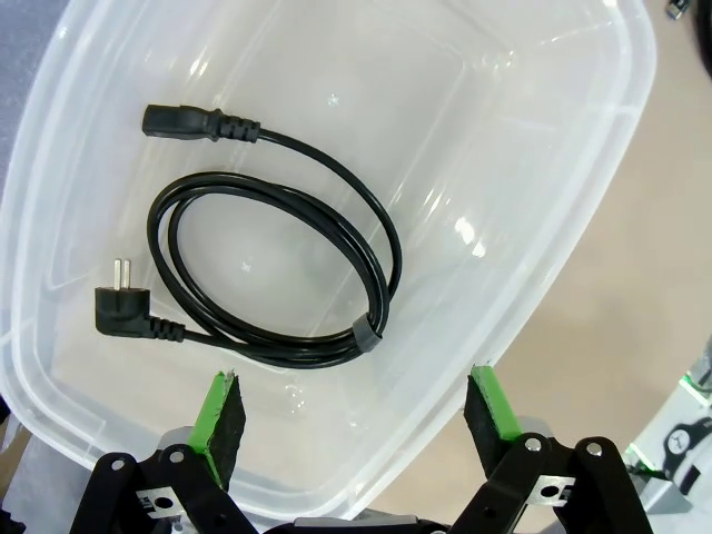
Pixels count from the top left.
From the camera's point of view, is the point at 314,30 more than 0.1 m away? yes
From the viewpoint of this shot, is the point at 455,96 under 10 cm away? no
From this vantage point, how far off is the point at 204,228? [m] 0.235 m from the camera.
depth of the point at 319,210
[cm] It's 21.6 cm away.
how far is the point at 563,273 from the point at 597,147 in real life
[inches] About 6.4 in.
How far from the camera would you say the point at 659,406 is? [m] Somewhere near 0.360 m.
